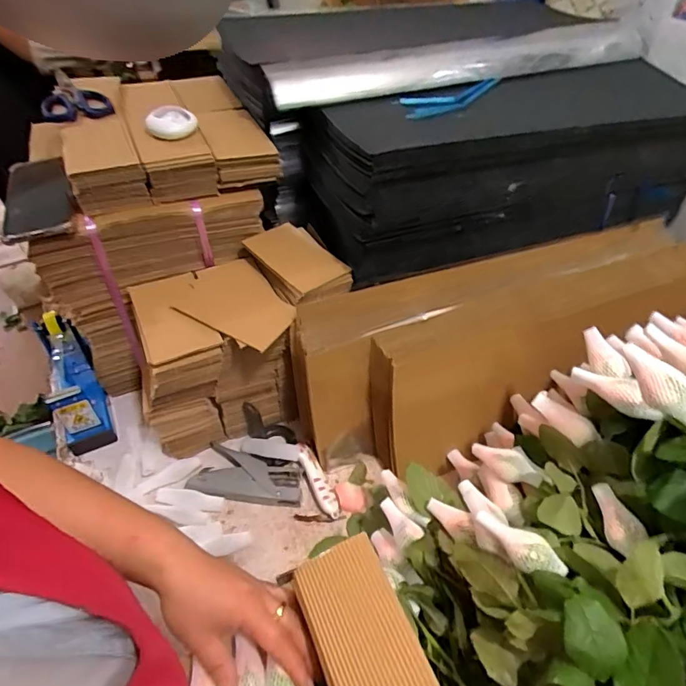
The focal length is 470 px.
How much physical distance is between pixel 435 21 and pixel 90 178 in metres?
0.683

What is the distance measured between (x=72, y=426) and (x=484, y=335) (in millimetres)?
558

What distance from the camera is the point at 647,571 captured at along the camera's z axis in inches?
13.72

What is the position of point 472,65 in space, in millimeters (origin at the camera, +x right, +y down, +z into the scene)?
(187, -403, 685)

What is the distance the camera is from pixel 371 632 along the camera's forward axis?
357 millimetres

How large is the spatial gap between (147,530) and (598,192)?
2.247ft

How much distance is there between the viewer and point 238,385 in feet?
2.040

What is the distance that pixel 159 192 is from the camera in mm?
569

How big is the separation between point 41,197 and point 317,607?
0.604 meters

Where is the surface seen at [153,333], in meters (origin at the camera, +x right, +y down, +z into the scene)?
(-0.214, -0.011, 0.534)

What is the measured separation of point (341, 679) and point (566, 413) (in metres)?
0.323

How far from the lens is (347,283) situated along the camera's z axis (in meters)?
0.596

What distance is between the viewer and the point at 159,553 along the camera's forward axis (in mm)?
384

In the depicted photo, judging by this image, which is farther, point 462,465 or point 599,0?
point 599,0

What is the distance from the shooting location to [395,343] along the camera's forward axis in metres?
0.557

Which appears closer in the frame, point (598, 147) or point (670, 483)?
point (670, 483)

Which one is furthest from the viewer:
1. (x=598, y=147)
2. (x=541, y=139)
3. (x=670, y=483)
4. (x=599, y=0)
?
(x=599, y=0)

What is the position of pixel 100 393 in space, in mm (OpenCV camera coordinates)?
(-377, 78, 734)

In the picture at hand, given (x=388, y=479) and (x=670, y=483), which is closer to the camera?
(x=670, y=483)

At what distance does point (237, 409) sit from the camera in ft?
2.132

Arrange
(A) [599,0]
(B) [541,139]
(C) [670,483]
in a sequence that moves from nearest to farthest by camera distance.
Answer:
(C) [670,483] → (B) [541,139] → (A) [599,0]

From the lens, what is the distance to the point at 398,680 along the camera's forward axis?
0.337m

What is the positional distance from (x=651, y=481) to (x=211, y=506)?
496 mm
